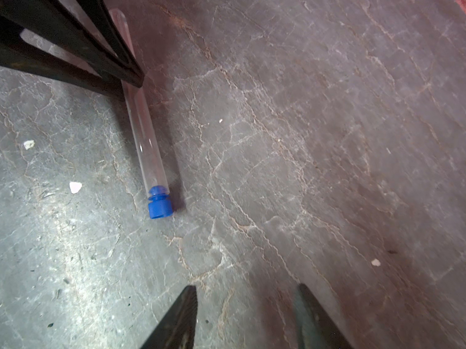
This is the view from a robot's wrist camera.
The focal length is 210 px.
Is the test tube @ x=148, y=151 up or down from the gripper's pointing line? Up.
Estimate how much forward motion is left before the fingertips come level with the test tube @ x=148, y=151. 9.9 centimetres.
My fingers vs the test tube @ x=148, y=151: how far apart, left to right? Left 7.8 centimetres.
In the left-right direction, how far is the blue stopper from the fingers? Left 6.0 centimetres.
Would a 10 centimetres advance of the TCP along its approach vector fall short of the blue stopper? No.
